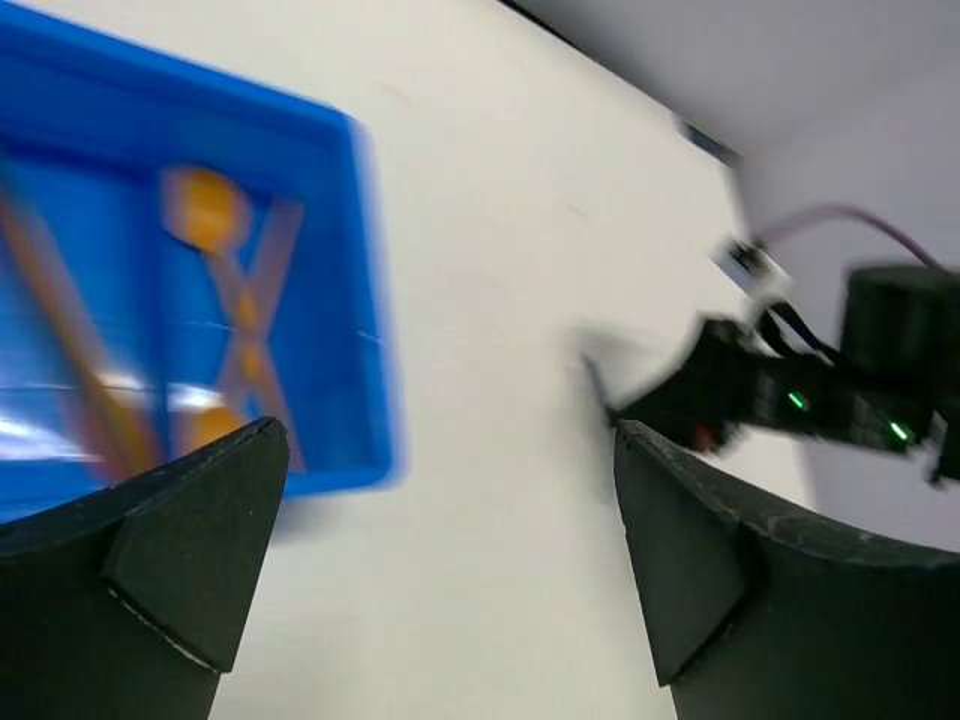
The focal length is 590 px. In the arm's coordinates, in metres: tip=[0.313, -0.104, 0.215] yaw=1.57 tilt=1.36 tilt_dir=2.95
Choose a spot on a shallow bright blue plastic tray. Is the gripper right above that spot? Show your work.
Shallow bright blue plastic tray: at (101, 111)
Going straight down, the gripper lands at: (196, 518)
Offset right in the picture ≈ -0.089 m
Offset up in the picture ≈ 0.170 m
Picture right, in the arm's axes = (cos(yaw), sin(yaw)) = (cos(1.57), sin(1.57)) = (0.001, 1.000)
Picture up, in the arm's axes = (-sin(yaw), cos(yaw)) = (-1.000, 0.001)
Move = offset right × picture right + offset up × picture up = -0.089 × (0.001, 1.000) + 0.170 × (-1.000, 0.001) = (-0.170, -0.089) m
Target = tip + move = (0.313, -0.104) + (-0.170, -0.089) = (0.143, -0.193) m
Length of the move = √((-0.170)² + (-0.089)²) = 0.192 m
Lined up (within 0.02 m)? 0.192 ≥ 0.02, so no
